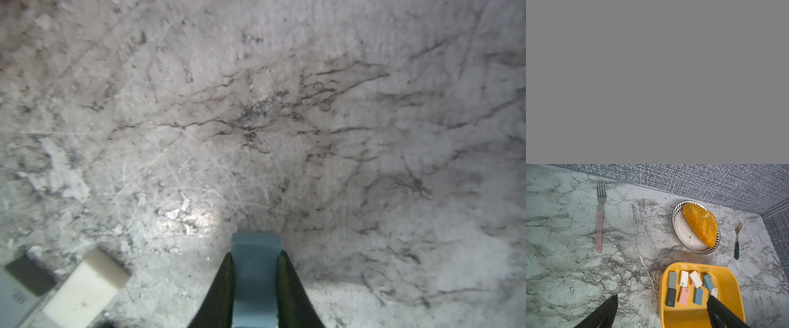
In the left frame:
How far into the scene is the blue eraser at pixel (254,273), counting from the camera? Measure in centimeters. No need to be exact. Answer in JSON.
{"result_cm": 8}

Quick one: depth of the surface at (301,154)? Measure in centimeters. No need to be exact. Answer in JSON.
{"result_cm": 9}

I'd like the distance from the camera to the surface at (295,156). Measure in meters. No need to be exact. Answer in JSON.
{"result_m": 0.09}

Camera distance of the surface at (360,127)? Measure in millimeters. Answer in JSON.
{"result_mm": 87}

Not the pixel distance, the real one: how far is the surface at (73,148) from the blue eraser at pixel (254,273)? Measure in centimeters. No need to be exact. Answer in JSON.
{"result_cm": 11}

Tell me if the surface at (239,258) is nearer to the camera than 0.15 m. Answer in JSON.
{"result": true}

